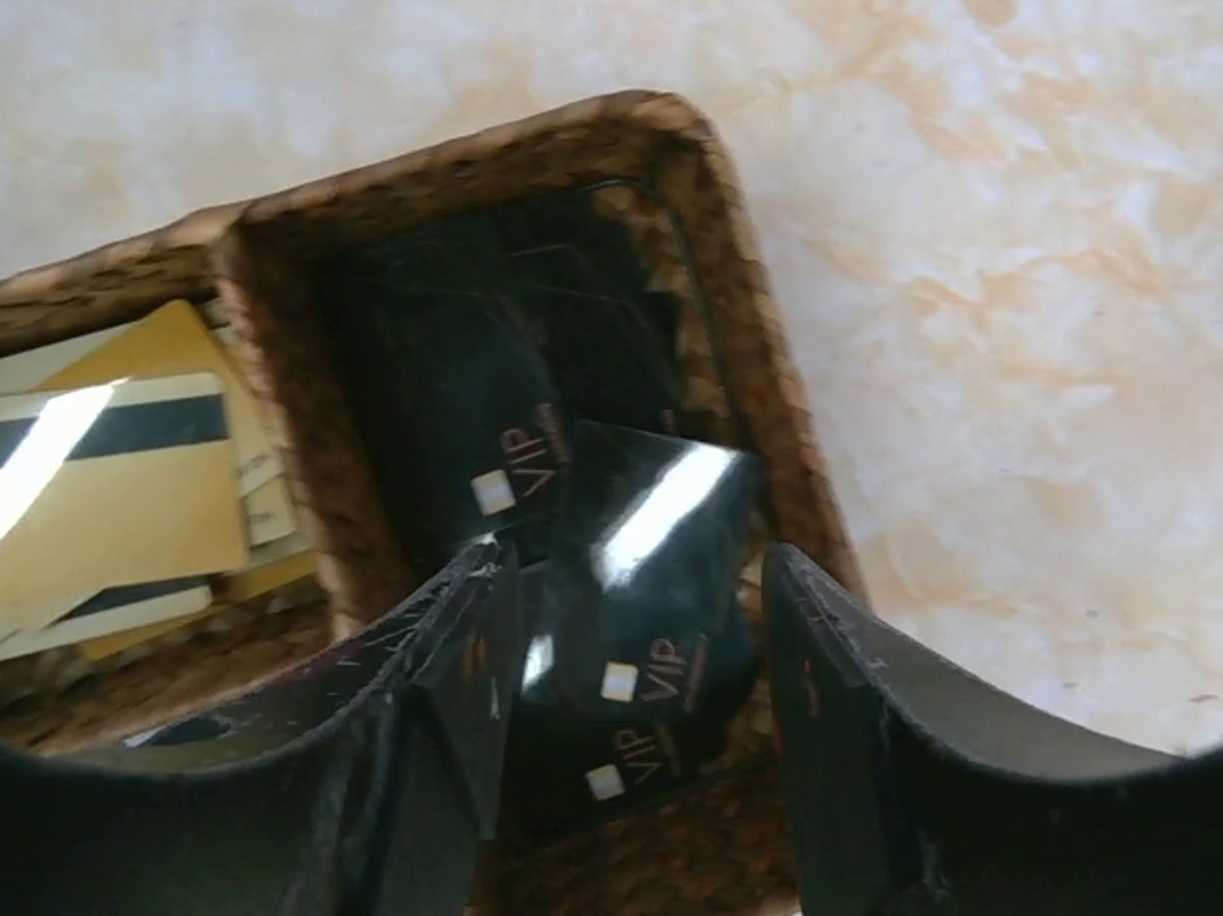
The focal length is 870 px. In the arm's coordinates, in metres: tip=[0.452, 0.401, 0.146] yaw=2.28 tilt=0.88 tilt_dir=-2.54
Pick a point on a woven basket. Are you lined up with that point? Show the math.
Woven basket: pixel (750, 294)
Spot straight below the gripper: (596, 516)
Gap right in the picture ≈ 0.031 m
Gap up in the picture ≈ 0.054 m
Picture right, in the arm's axes = (cos(yaw), sin(yaw)) = (cos(2.28), sin(2.28)) = (-0.651, 0.759)
Picture up, in the arm's axes = (-sin(yaw), cos(yaw)) = (-0.759, -0.651)
Move = gap right * picture right + gap up * picture up = 0.031 * (-0.651, 0.759) + 0.054 * (-0.759, -0.651) = (-0.061, -0.012) m
Target = tip + move = (0.452, 0.401) + (-0.061, -0.012) = (0.391, 0.389) m
Length of the move = sqrt((-0.061)^2 + (-0.012)^2) = 0.062 m
Lined up (within 0.02 m)? 0.062 >= 0.02, so no
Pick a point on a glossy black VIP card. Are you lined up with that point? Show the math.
Glossy black VIP card: pixel (657, 525)
Spot straight below the gripper: (596, 516)
Gap right in the picture ≈ 0.016 m
Gap up in the picture ≈ -0.002 m
Picture right, in the arm's axes = (cos(yaw), sin(yaw)) = (cos(2.28), sin(2.28)) = (-0.651, 0.759)
Picture up, in the arm's axes = (-sin(yaw), cos(yaw)) = (-0.759, -0.651)
Move = gap right * picture right + gap up * picture up = 0.016 * (-0.651, 0.759) + (-0.002) * (-0.759, -0.651) = (-0.009, 0.013) m
Target = tip + move = (0.452, 0.401) + (-0.009, 0.013) = (0.443, 0.414) m
Length of the move = sqrt((-0.009)^2 + 0.013^2) = 0.016 m
Lined up (within 0.02 m)? 0.016 < 0.02, so yes
